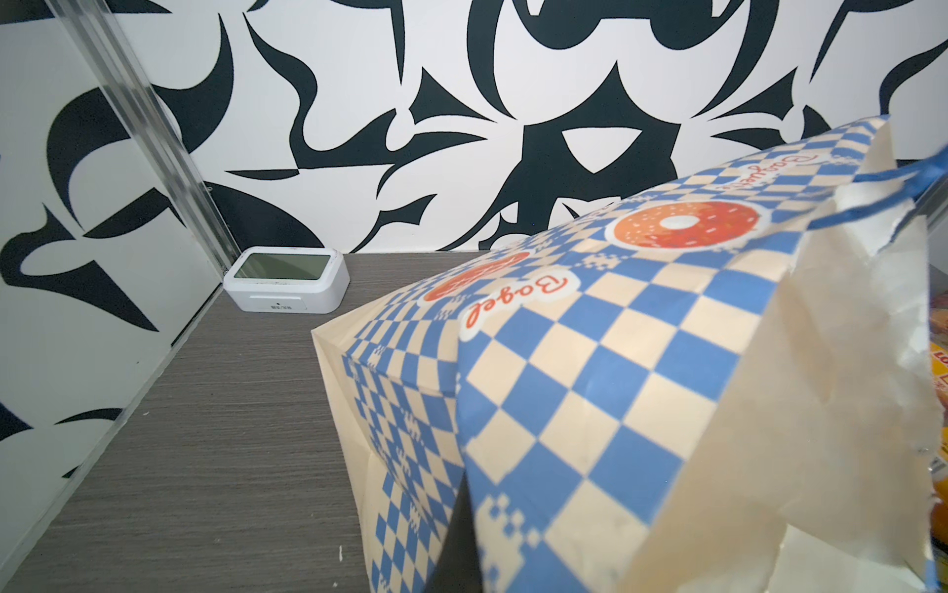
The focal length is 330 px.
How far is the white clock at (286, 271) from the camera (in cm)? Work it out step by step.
True size ≈ 8.4 cm
Endpoints: (285, 312), (287, 247)
Apparent size = √((287 − 285)² + (312 − 247)²) = 65 px
Depth = focal length × true size ÷ apparent size = 330 × 8.4 ÷ 65 = 42.6 cm
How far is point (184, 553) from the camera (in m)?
0.26
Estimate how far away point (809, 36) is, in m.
0.43
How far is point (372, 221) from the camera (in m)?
0.54
